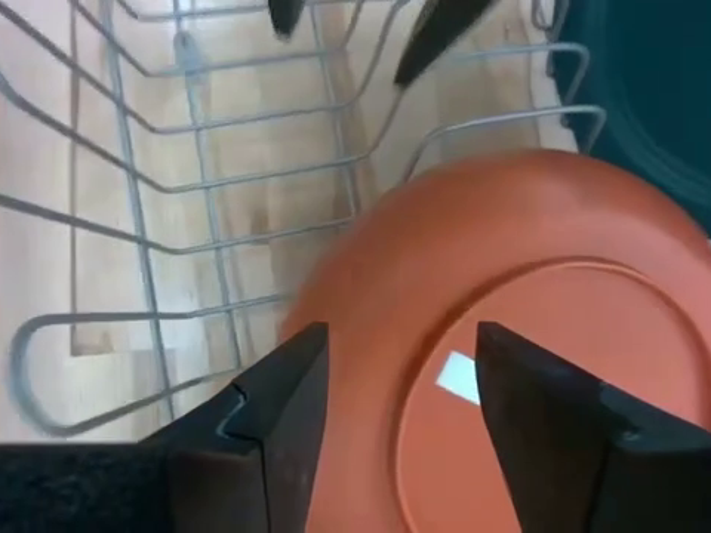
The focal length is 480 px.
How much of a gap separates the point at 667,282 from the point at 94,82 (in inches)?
10.08

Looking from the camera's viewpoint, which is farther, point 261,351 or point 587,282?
point 261,351

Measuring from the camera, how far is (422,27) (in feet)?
0.402

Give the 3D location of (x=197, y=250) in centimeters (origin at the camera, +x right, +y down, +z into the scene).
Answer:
(-7.2, -0.7, 22.3)

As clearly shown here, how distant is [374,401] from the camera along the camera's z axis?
0.148 meters

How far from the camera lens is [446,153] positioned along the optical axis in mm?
246

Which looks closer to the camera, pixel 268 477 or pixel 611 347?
pixel 268 477

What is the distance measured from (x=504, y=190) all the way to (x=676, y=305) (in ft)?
0.230

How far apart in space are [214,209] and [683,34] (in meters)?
0.234

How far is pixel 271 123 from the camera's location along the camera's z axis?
9.37 inches

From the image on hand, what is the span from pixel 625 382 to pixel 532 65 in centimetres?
18.1

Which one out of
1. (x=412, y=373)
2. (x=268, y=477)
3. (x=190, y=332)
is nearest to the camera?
(x=268, y=477)

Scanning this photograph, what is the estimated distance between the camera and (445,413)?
0.152m

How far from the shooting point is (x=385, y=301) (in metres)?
0.151

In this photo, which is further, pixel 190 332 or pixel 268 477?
pixel 190 332

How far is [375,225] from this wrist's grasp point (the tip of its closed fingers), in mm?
62

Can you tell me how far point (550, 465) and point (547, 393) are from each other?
0.011 m

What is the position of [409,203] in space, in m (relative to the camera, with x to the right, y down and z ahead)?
(0.018, -0.021, 0.162)

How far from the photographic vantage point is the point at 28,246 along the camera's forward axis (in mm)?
216

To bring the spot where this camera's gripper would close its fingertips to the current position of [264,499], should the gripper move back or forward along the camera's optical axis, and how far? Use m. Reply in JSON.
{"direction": "back", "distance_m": 0.048}

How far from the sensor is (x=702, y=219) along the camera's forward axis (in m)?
0.212

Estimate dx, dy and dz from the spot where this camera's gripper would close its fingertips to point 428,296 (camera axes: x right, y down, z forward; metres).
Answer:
(0.008, -0.008, 0.043)

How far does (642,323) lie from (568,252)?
3.7 centimetres

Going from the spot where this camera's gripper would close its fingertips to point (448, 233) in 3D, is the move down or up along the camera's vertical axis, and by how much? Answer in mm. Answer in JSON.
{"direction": "up", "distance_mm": 29}

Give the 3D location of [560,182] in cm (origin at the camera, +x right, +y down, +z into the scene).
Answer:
(6.9, -2.8, 15.8)

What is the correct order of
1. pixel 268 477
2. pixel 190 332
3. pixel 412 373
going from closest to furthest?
pixel 268 477 → pixel 412 373 → pixel 190 332

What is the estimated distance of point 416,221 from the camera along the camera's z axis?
15.7 cm
